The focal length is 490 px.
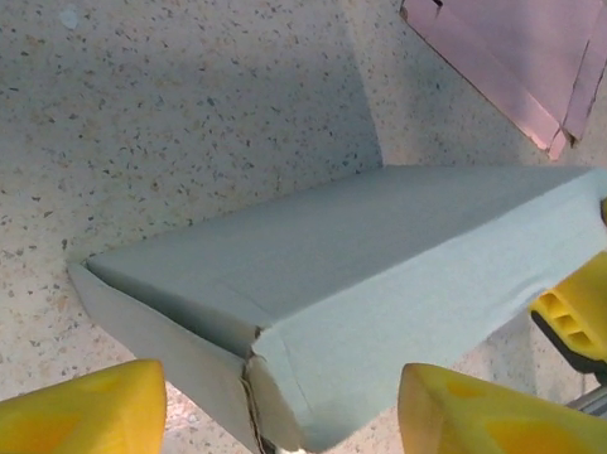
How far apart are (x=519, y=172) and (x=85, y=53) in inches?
7.81

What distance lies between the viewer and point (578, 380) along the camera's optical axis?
534 millimetres

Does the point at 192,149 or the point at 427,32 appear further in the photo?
the point at 427,32

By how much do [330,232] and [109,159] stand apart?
0.346ft

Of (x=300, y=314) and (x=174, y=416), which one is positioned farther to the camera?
(x=174, y=416)

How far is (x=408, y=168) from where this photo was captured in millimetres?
293

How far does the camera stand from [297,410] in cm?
10.5

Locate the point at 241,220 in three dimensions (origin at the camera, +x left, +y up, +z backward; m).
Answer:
(0.029, 0.003, -0.227)

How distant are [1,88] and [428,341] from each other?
0.587ft

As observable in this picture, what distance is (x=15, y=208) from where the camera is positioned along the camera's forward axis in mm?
187

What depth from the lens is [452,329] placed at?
140 mm

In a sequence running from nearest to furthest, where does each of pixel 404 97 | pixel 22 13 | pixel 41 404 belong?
1. pixel 41 404
2. pixel 22 13
3. pixel 404 97

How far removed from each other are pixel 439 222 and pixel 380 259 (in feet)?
0.126

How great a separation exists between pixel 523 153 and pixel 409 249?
344 millimetres

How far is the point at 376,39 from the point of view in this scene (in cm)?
31.5

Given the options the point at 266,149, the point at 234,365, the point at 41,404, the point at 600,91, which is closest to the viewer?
the point at 41,404

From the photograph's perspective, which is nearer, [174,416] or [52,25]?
[52,25]

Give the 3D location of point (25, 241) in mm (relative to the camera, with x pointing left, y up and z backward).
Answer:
(111, -6, -191)

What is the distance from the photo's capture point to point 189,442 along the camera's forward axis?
0.243 meters

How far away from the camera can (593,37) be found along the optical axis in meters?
0.472

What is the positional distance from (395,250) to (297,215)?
0.075m

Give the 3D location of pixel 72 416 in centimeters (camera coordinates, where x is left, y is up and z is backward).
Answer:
(3.3, -2.7, -6.9)

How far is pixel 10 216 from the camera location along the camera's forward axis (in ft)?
0.612
